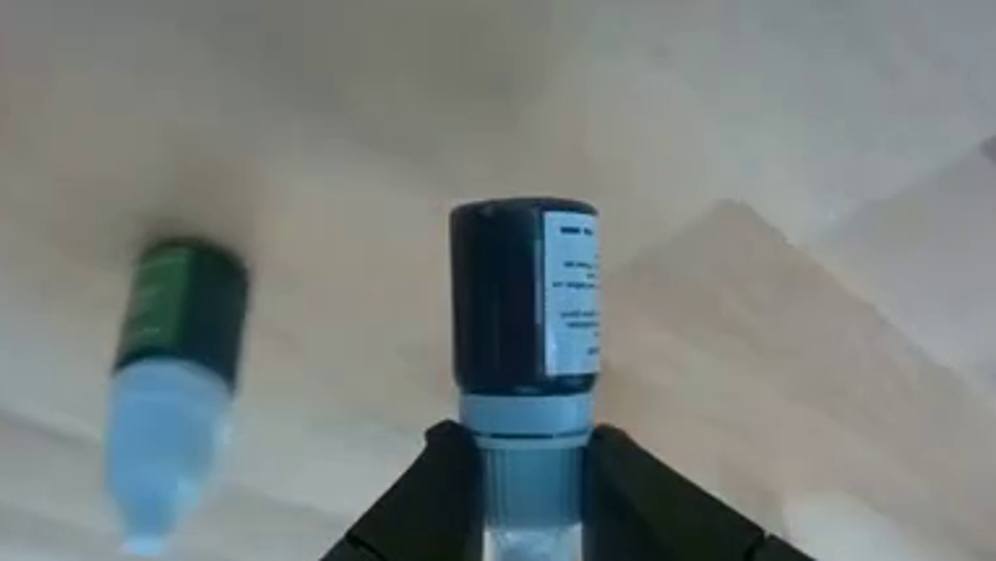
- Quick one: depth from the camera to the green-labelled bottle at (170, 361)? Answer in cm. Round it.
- about 12 cm
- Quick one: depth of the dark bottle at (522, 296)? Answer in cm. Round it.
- about 10 cm
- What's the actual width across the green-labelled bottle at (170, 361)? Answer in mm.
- about 17 mm
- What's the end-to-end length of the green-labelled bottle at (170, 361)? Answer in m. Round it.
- about 0.05 m
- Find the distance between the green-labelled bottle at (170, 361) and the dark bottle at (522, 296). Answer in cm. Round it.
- about 6 cm
